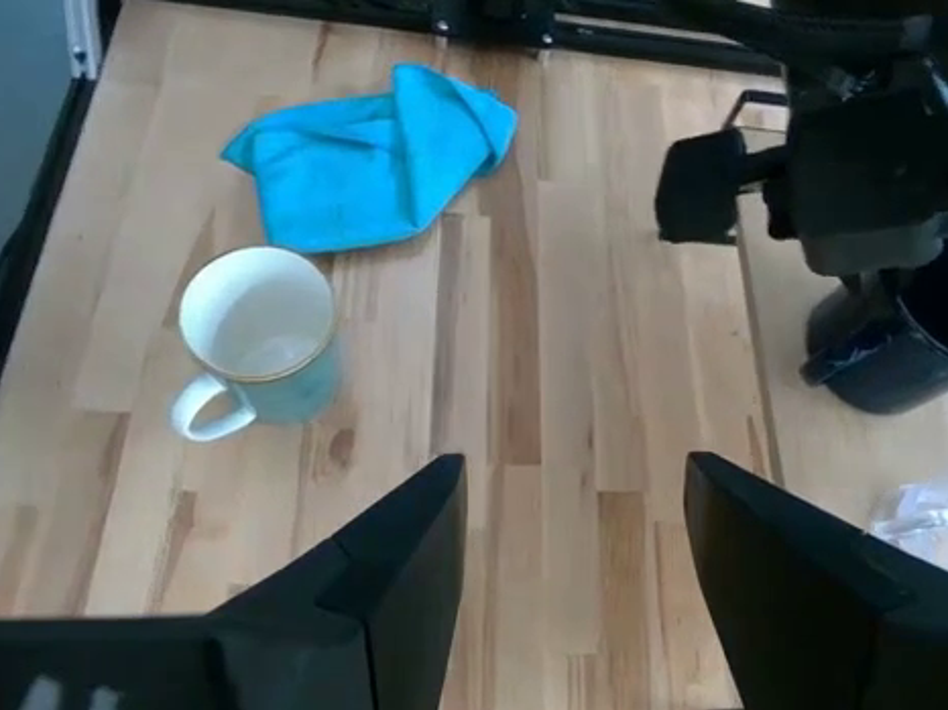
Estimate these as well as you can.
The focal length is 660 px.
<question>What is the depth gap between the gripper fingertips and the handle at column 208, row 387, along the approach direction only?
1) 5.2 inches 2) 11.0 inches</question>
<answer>2</answer>
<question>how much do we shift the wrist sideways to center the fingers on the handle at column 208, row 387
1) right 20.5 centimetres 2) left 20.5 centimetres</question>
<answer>2</answer>
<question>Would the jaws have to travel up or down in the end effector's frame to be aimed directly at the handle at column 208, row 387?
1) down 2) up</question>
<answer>1</answer>
